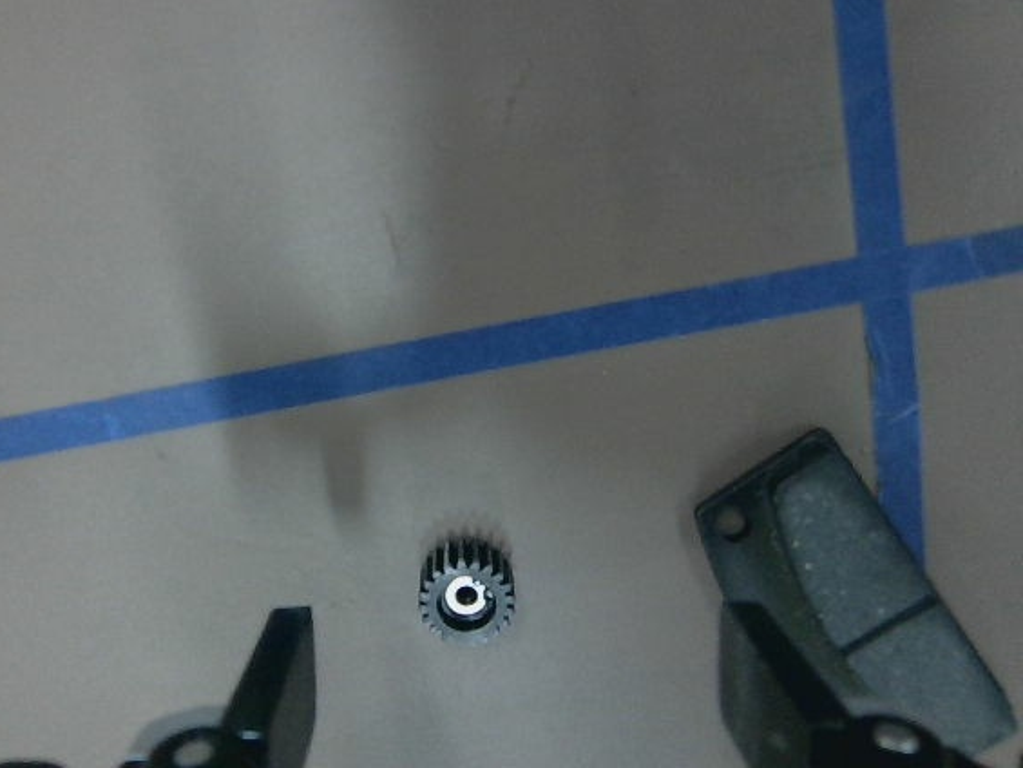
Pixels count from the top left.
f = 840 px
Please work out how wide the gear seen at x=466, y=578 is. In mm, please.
20 mm

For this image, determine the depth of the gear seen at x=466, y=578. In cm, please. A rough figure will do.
19 cm

